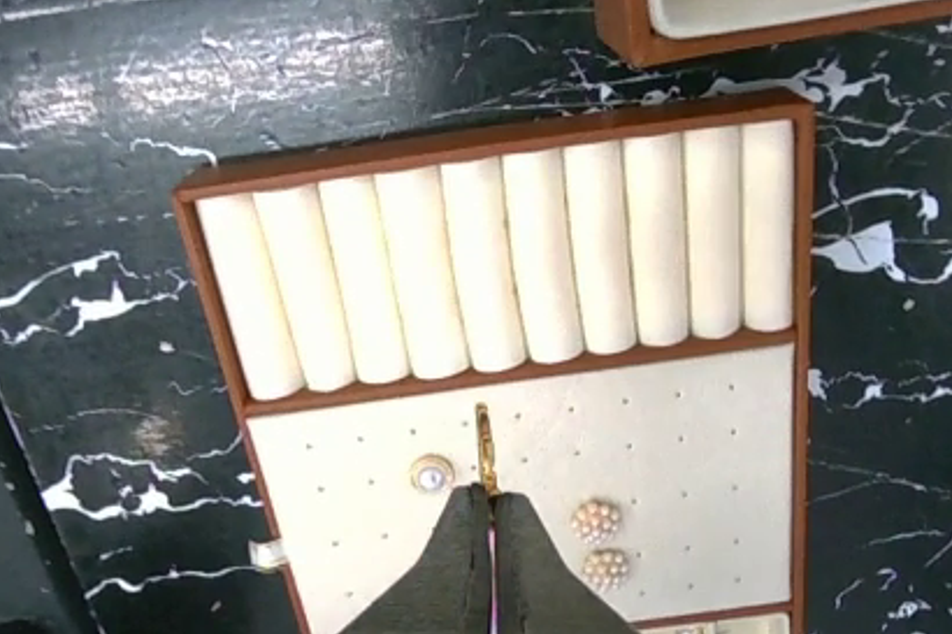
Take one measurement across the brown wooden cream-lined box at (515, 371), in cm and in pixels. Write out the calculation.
Real span: about 15.6 cm
Edge pixels: (225, 365), (805, 377)
Apparent span = sqrt((805 - 225)^2 + (377 - 365)^2) = 580 px
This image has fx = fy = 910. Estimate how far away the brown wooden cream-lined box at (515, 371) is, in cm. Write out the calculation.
Depth = focal length * real span / apparent span = 910 * 15.6 / 580 = 24.5 cm
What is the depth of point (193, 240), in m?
0.225
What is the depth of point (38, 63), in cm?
22.8
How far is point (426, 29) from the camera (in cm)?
22.6
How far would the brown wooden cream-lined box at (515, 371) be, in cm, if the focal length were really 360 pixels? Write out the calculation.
Depth = focal length * real span / apparent span = 360 * 15.6 / 580 = 9.7 cm
